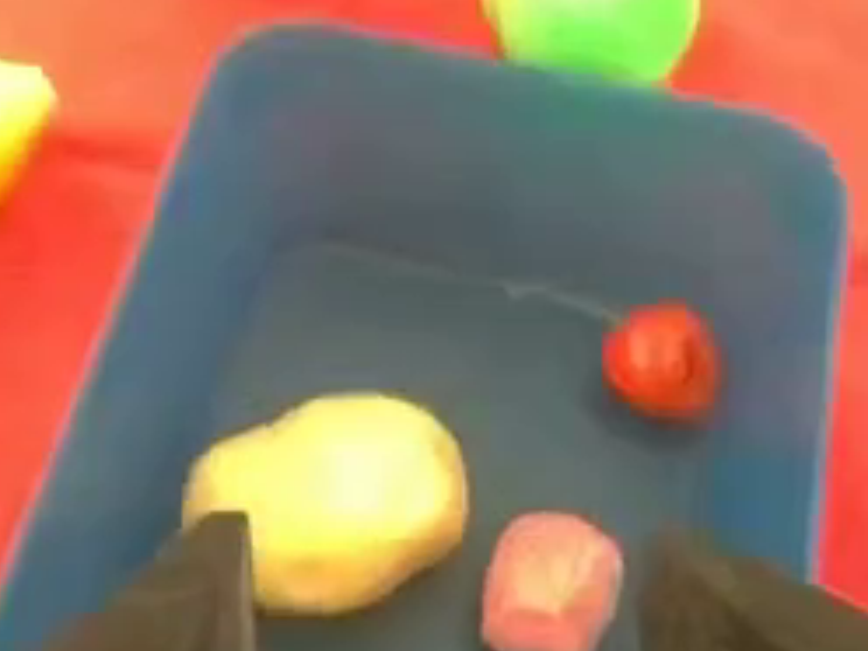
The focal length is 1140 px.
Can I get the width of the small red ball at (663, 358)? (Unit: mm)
Best guess: 24 millimeters.
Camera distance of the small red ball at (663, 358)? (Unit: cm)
I'd estimate 25.1 centimeters.
